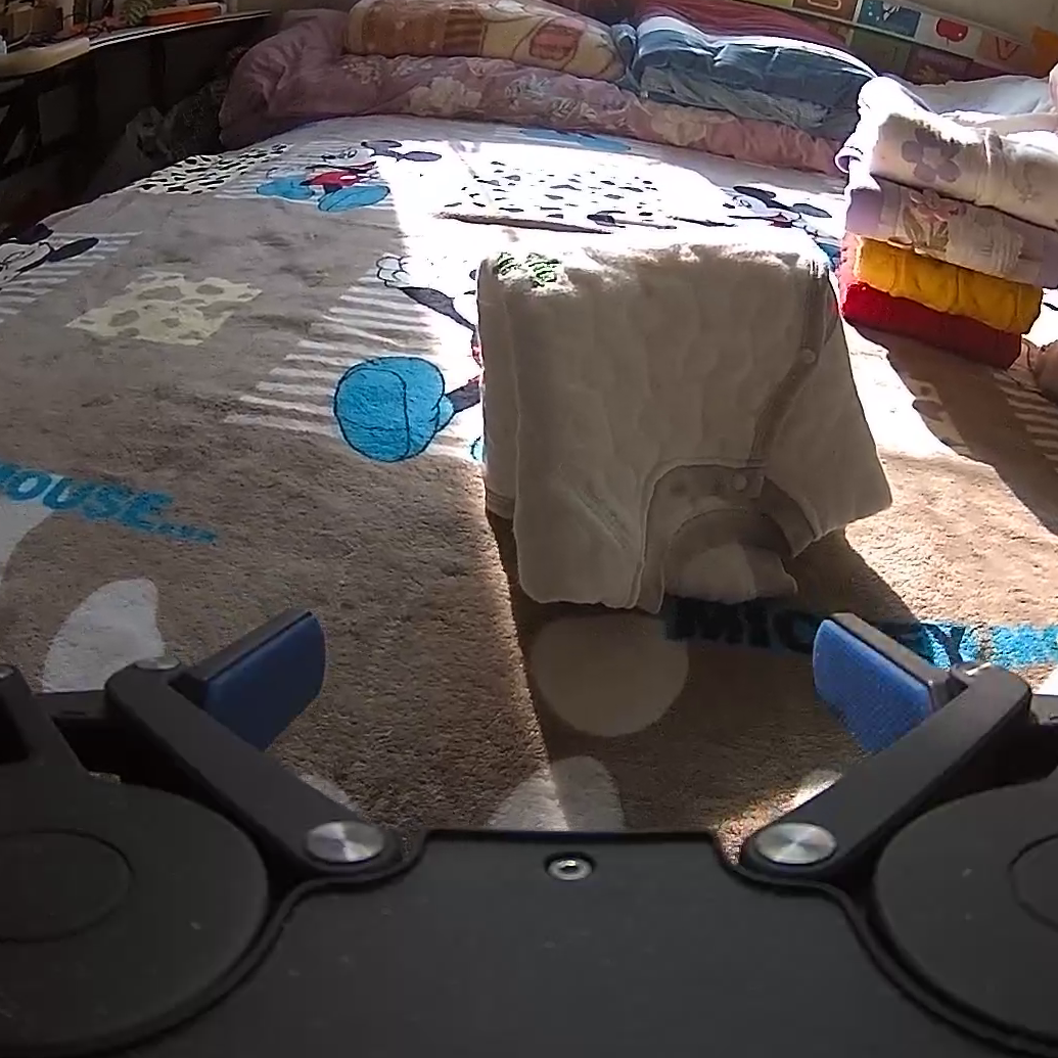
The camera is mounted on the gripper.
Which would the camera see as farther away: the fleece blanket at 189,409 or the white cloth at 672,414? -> The fleece blanket
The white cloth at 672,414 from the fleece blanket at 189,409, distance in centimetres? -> 32.1cm
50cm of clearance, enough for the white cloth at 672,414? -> Yes
